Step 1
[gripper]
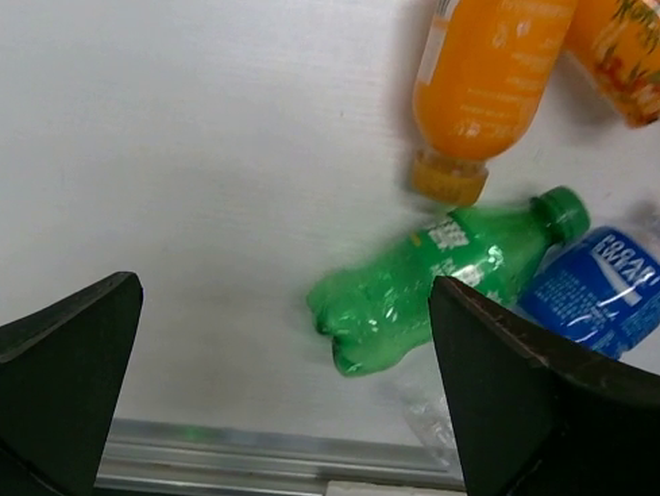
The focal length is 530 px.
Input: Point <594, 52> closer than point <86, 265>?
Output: yes
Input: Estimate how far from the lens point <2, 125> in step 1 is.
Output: 28.9 centimeters
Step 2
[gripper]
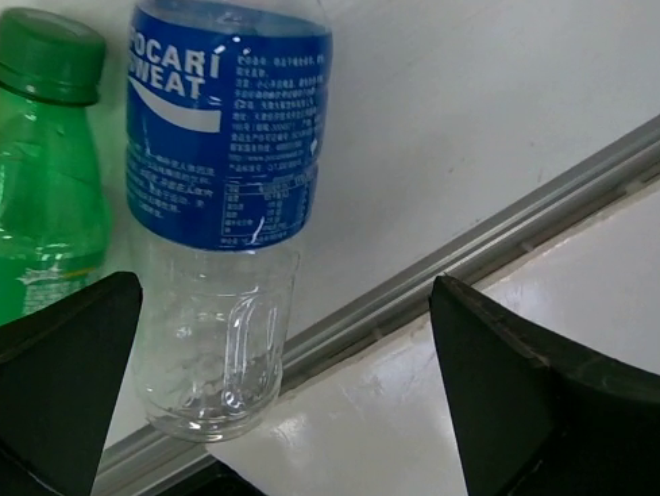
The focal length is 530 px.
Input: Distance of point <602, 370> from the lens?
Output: 8.5 centimeters
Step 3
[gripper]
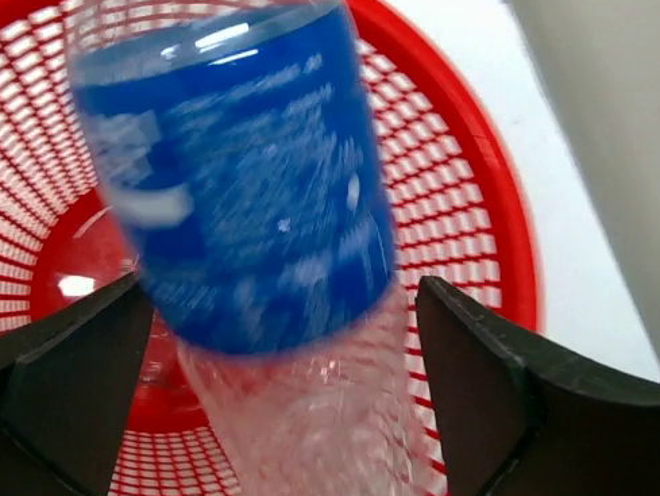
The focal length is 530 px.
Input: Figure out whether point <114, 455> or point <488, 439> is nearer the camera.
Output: point <488, 439>
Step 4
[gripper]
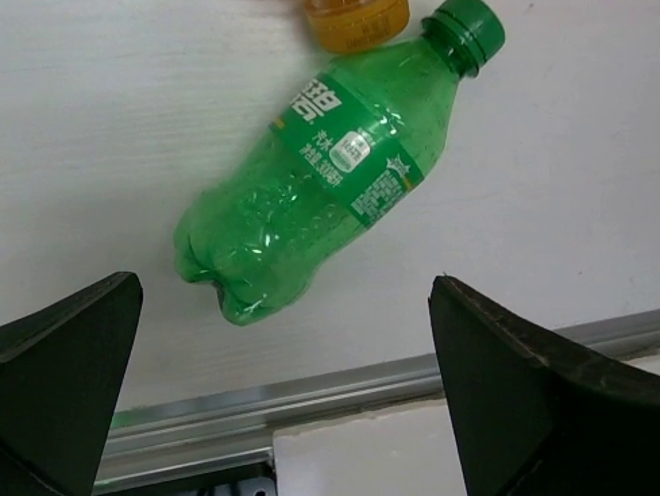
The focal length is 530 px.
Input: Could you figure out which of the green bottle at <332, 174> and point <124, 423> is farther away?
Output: point <124, 423>
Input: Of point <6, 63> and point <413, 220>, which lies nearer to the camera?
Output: point <6, 63>
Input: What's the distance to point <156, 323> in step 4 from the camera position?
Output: 26.6 centimeters
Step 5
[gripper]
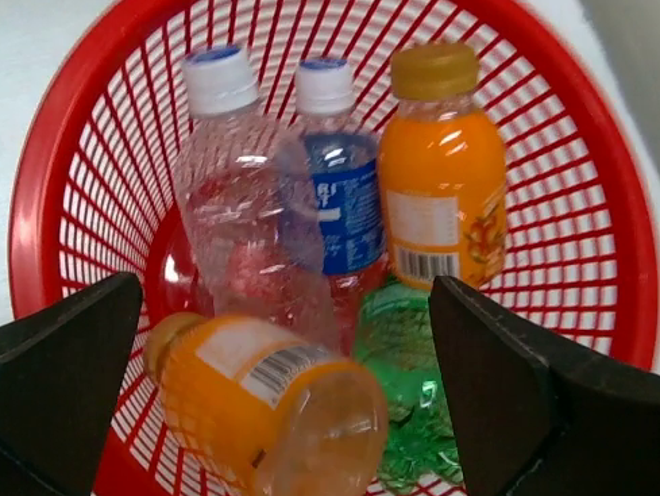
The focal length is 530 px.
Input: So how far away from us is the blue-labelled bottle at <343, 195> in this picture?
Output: 27.3 centimeters
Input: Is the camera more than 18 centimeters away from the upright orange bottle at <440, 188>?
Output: yes
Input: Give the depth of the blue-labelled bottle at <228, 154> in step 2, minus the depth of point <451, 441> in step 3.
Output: 2.9 centimeters
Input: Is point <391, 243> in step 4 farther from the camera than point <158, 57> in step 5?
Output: yes
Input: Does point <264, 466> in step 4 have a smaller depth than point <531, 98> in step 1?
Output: no
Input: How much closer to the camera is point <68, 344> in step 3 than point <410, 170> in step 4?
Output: 11.1 centimeters
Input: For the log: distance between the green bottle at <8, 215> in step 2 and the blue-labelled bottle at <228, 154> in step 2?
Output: 6.9 centimeters
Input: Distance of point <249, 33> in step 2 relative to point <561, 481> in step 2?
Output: 11.8 centimeters
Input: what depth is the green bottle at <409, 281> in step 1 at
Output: 28.3 centimeters
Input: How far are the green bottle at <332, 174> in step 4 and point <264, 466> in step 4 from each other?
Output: 19.9 centimeters
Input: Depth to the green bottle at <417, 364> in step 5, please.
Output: 25.2 centimeters
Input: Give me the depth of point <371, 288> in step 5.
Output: 29.1 centimeters
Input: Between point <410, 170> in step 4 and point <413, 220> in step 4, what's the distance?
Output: 7.7 centimeters
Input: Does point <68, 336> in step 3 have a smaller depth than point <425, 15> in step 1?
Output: yes
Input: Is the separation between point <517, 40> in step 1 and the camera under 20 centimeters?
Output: no
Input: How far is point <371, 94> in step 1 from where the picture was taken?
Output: 30.5 centimeters
